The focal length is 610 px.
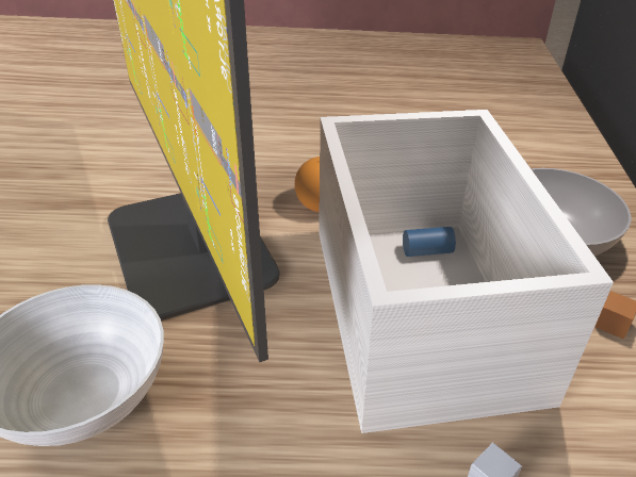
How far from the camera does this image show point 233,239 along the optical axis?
0.47 metres

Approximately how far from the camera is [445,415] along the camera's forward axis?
57.1cm

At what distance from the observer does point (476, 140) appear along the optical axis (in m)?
0.72

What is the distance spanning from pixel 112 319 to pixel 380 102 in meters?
0.65

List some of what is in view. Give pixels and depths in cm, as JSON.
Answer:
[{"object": "block", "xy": [617, 314], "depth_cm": 64.6}, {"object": "monitor", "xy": [190, 117], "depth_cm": 51.6}, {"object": "cylinder", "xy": [428, 241], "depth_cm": 74.0}]

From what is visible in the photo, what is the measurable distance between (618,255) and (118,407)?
2.037 ft

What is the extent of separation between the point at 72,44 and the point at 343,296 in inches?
37.40

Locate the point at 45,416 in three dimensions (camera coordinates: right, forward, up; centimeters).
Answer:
(-25.2, 58.0, -16.5)

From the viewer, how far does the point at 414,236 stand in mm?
740

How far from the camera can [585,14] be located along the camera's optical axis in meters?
1.28

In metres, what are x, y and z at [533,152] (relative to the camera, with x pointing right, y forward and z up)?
(0.347, 0.963, 0.138)

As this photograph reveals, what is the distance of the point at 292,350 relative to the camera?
0.65 meters

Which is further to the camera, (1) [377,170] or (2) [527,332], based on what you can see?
(1) [377,170]

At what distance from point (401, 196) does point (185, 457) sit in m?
0.39

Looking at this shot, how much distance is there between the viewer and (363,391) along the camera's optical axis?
53.7 centimetres

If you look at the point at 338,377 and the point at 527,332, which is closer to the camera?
the point at 527,332

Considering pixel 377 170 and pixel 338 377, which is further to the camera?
pixel 377 170

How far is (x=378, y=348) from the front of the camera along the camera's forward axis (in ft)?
1.62
